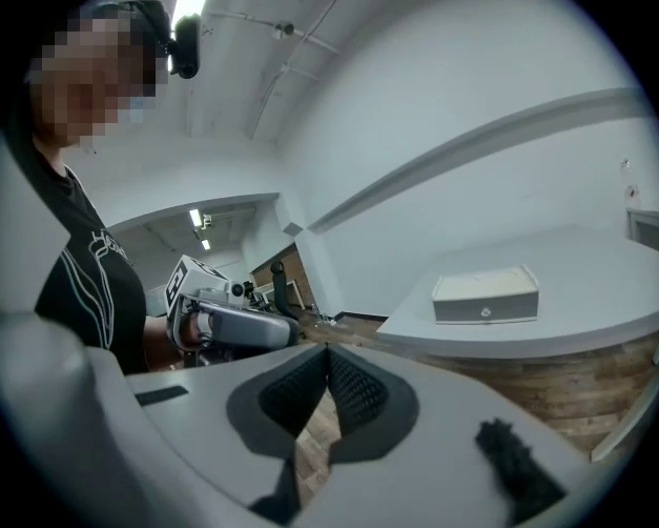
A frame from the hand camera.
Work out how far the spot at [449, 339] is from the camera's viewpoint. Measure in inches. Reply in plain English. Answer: The spot at [449, 339] appears at a camera distance of 10.8 inches.
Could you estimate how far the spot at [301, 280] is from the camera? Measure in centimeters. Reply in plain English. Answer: In camera coordinates, the spot at [301, 280] has a depth of 292.2 centimeters.
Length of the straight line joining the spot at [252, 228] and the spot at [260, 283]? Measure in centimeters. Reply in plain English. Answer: The Euclidean distance from the spot at [252, 228] to the spot at [260, 283] measures 196.0 centimeters.
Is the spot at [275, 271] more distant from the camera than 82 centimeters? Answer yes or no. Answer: yes
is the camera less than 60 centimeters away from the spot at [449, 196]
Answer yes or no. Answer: no
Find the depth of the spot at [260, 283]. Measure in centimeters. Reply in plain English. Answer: Measured from the camera, the spot at [260, 283] is 498.0 centimeters away.
